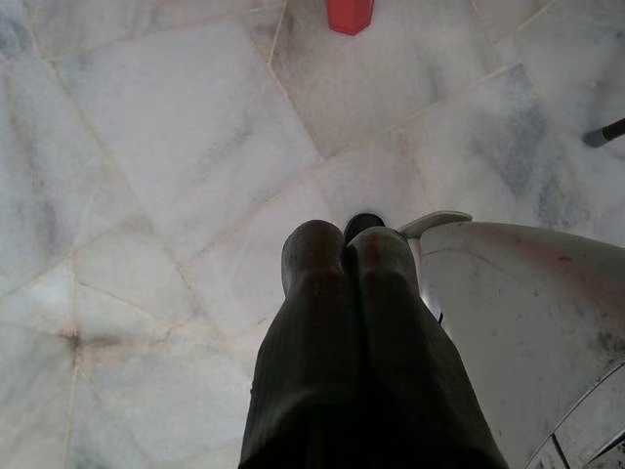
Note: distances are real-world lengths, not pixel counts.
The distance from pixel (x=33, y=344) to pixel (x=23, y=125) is 35.5 centimeters.
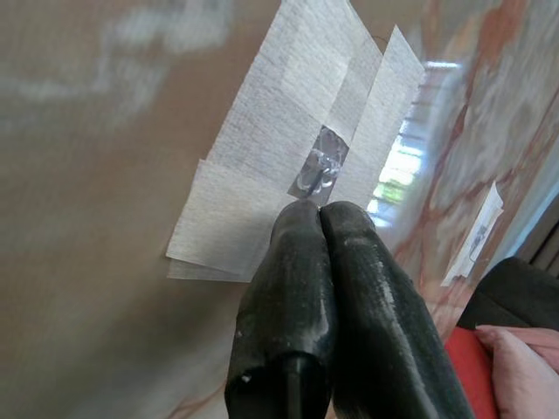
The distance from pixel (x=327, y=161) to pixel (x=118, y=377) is 9.2 centimeters.
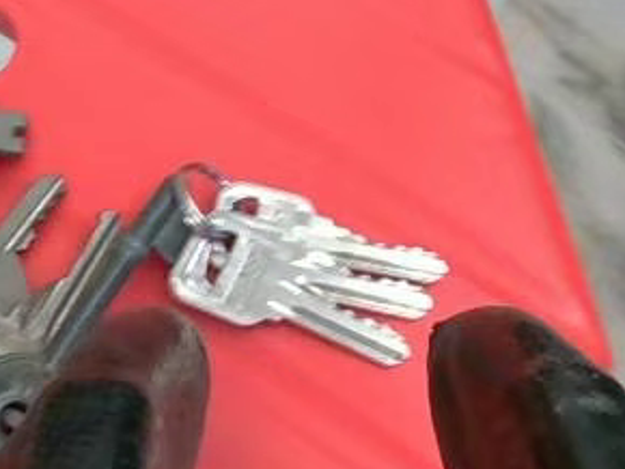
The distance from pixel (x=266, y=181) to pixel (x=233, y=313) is 2.9 centimeters.
